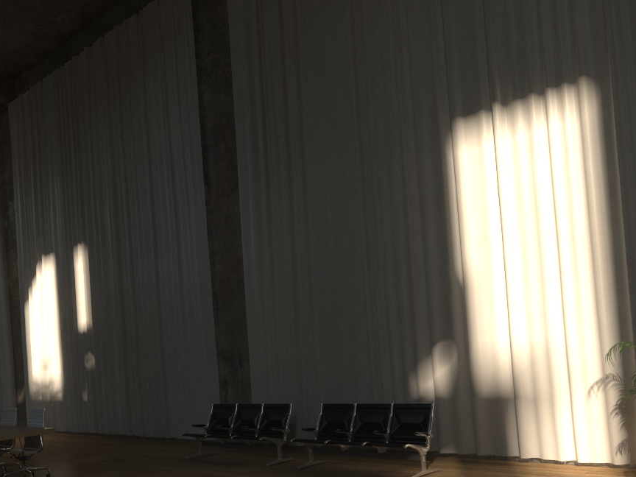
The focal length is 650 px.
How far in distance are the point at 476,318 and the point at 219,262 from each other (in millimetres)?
5309

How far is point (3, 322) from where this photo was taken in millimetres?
17322

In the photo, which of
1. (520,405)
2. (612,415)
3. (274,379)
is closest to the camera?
(612,415)

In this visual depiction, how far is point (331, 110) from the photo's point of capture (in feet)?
33.5

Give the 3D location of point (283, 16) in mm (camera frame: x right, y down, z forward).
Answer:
(-572, -3526, 11112)

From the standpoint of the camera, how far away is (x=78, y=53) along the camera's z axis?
15676mm

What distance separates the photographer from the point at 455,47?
8891 millimetres

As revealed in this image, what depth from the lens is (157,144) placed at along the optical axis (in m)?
13.1

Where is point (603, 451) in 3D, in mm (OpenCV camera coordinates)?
(3230, 2395, 7114)

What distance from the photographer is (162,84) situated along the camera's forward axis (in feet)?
43.0

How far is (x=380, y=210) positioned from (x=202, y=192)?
13.4 feet

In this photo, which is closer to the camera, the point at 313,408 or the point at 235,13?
the point at 313,408

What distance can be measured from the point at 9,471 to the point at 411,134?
7517mm

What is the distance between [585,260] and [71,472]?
7.70 m

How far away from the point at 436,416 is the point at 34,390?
11.6 metres

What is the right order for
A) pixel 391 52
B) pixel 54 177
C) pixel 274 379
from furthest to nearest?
pixel 54 177
pixel 274 379
pixel 391 52

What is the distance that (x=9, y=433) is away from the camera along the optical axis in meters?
8.29

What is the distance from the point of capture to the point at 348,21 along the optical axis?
33.0 feet

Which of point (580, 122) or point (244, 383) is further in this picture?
point (244, 383)

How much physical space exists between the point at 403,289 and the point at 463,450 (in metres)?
2.33

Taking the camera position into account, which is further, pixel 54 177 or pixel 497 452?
pixel 54 177

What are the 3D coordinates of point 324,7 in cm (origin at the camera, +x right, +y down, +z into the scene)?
(10, -344, 1047)

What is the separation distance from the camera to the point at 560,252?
7.66 meters
